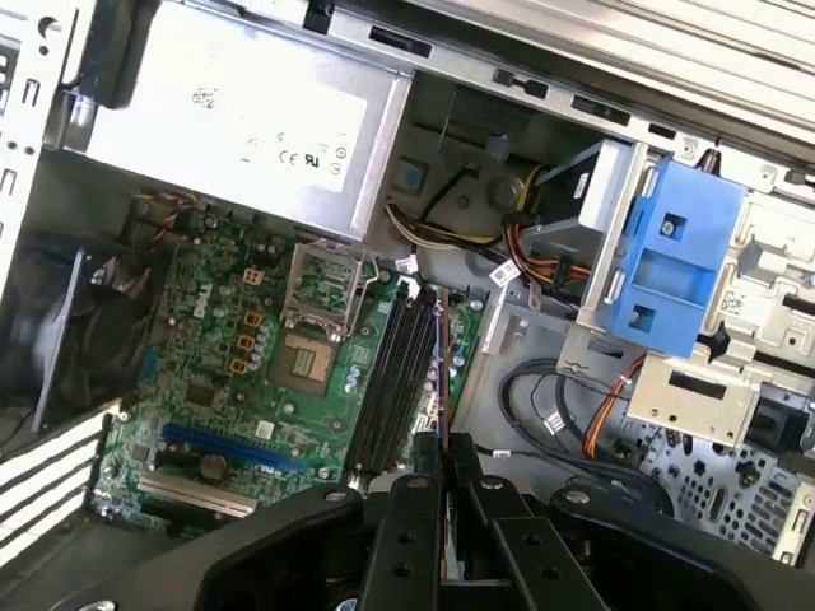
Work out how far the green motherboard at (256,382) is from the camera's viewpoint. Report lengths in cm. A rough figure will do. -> approximately 38 centimetres
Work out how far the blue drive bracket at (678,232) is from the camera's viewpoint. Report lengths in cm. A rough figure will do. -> approximately 23 centimetres
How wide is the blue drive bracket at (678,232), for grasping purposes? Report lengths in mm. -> approximately 44 millimetres
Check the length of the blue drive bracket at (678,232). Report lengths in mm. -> approximately 81 millimetres
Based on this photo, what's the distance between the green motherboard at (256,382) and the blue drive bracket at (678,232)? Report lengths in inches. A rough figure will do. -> approximately 12 inches
